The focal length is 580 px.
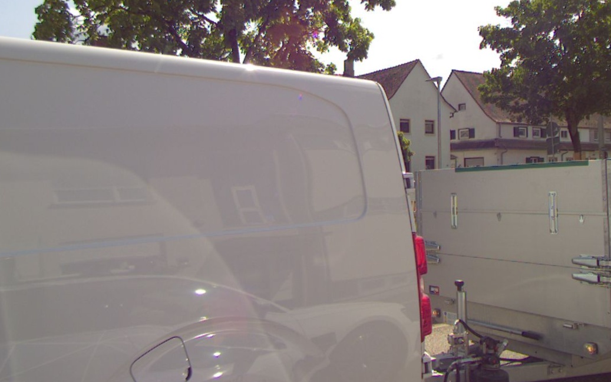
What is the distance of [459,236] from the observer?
247cm

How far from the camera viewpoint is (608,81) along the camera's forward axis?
2180cm

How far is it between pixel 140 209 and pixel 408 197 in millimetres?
1092

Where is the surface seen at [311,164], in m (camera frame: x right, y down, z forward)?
(0.02, -0.10, 2.15)

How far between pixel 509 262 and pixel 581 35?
21842mm

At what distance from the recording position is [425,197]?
2404 millimetres

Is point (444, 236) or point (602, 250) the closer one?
point (444, 236)

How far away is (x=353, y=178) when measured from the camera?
7.25ft

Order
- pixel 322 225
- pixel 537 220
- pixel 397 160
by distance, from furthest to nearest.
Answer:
1. pixel 537 220
2. pixel 397 160
3. pixel 322 225

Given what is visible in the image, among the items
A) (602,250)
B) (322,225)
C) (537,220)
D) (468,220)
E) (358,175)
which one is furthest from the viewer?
(537,220)

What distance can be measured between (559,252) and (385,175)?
2364 mm

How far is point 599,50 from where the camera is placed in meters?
23.5

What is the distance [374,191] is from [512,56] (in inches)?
1066

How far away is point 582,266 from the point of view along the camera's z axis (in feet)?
12.9

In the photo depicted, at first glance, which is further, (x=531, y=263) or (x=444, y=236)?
(x=531, y=263)

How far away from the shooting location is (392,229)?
2.27 meters

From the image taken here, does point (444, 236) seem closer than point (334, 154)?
No

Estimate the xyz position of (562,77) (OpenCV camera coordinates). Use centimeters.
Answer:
(1118, -478, 2554)

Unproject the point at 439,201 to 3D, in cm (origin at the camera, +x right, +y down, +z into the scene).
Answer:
(56, 4, 247)

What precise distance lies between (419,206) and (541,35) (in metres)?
23.7

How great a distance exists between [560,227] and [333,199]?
2550 mm

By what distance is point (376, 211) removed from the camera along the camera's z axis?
2243mm

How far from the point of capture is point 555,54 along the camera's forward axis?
2287cm
